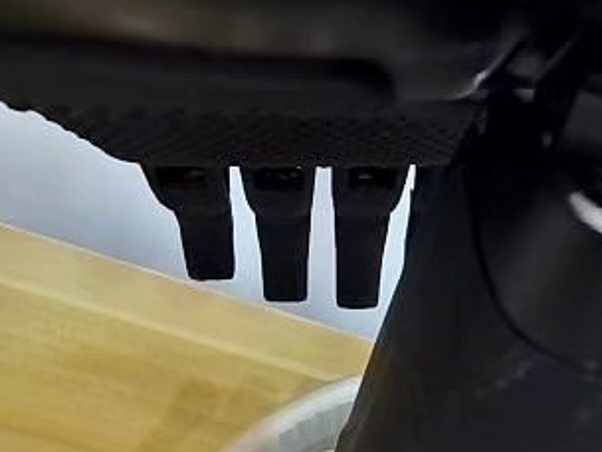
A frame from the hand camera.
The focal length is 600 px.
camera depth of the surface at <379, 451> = 2.7 in.
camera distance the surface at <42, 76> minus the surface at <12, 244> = -5.9 in.
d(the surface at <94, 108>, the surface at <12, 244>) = 6.3 in.
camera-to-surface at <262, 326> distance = 8.7 in.
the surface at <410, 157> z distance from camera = 3.1 in.
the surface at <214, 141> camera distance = 3.2 in.
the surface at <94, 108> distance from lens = 2.6 in.
